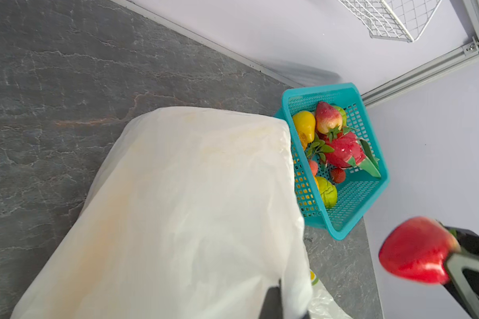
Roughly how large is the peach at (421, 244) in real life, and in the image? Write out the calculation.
Actual span ~ 6.1 cm
Endpoints: (409, 280), (430, 219)
Apparent span = sqrt((430 - 409)**2 + (280 - 219)**2) = 65 px
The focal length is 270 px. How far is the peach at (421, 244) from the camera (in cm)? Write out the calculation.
Depth = focal length * actual span / apparent span = 270 * 6.1 / 65 = 25.3 cm
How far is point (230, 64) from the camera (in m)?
0.54
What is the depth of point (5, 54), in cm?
29.0
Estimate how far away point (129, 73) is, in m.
0.39
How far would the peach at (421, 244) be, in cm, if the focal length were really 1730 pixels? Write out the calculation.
Depth = focal length * actual span / apparent span = 1730 * 6.1 / 65 = 162.4 cm
